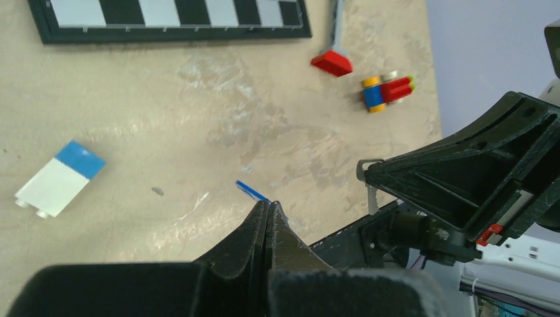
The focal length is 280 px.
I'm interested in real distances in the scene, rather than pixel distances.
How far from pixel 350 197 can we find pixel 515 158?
0.320 m

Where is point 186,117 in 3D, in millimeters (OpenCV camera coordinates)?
(-113, -50, 328)

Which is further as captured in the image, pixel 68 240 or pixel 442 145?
pixel 68 240

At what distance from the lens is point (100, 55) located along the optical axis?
0.277 meters

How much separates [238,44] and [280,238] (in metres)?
0.331

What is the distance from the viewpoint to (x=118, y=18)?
0.270 meters

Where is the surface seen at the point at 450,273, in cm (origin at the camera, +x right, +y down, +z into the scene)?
(41.6, 28.3, 70.6)

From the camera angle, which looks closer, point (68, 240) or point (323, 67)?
point (68, 240)

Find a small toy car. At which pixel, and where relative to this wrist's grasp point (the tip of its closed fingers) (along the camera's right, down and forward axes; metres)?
[385,92], offset (0.175, -0.137, 0.316)

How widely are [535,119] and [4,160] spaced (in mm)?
394

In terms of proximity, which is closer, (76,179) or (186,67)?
(76,179)

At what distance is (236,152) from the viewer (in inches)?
14.38

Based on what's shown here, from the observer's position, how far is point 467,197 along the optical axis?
207 millimetres

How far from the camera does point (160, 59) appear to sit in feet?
1.019

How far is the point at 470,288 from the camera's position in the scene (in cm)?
72.2

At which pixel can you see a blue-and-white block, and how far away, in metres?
(59, 178), 0.232 metres

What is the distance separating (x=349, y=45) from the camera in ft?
1.644

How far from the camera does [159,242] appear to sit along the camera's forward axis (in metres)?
0.307

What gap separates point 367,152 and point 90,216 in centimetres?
43.0
